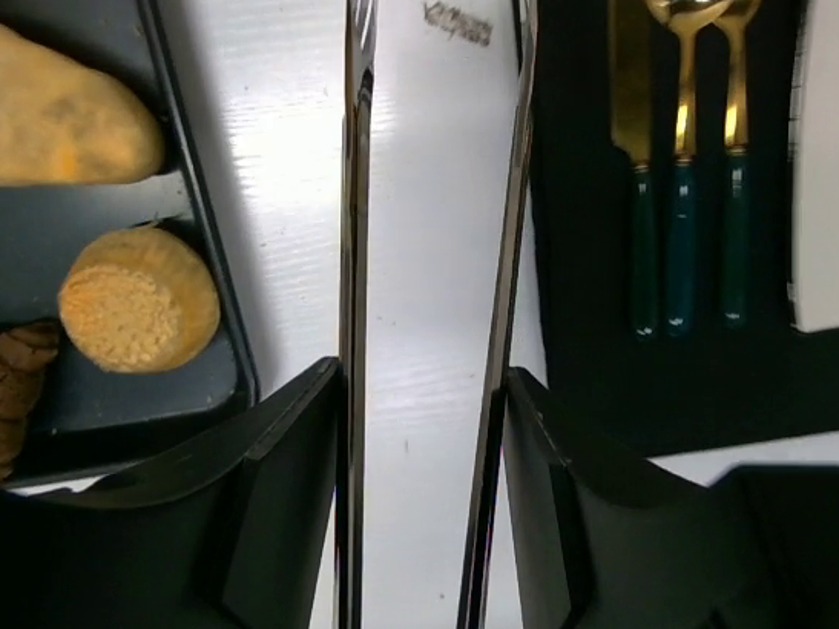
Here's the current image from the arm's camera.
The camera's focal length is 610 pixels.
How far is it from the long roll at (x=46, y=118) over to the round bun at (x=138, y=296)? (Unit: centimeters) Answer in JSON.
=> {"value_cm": 7.5}
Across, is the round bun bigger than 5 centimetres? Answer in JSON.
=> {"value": true}
